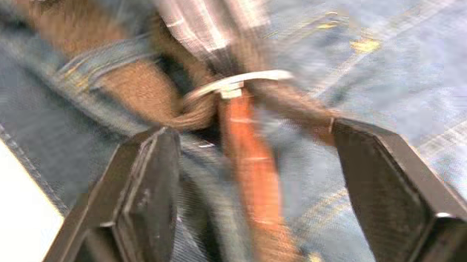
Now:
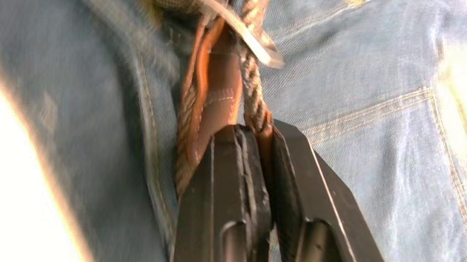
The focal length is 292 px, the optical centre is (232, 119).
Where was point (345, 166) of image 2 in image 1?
hidden
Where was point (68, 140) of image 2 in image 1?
hidden
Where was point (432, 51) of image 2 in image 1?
out of view
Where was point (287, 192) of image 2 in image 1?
on the gripper
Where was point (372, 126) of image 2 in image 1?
hidden
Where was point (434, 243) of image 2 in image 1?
out of view
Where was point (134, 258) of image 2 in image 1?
out of view
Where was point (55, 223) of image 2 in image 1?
out of view
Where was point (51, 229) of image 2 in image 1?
out of view
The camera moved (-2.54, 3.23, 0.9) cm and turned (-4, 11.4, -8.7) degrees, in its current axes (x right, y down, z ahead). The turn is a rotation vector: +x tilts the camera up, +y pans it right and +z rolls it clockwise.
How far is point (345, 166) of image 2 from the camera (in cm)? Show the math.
Match in image 1: hidden, so can't triangulate
Estimated depth ≈ 19.0 cm
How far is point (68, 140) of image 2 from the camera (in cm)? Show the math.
Match in image 1: hidden, so can't triangulate
Estimated depth ≈ 11.5 cm
